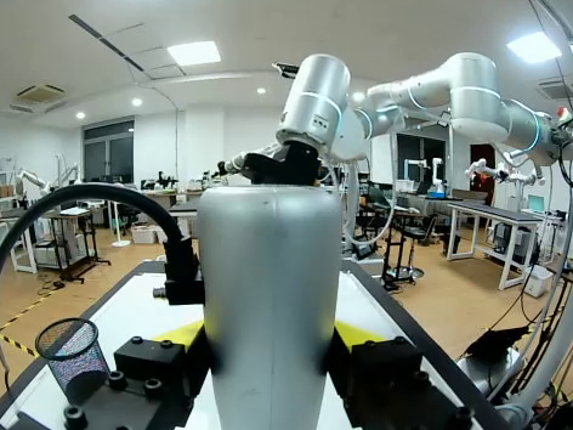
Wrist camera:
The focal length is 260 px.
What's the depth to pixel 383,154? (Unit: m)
5.28 metres
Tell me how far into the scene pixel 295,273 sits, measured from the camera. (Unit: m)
0.08 metres
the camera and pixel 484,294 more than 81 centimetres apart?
yes
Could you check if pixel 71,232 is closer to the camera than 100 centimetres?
no
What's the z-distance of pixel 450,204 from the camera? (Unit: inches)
115 inches
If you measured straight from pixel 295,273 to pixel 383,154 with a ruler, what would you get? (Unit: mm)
5781 millimetres
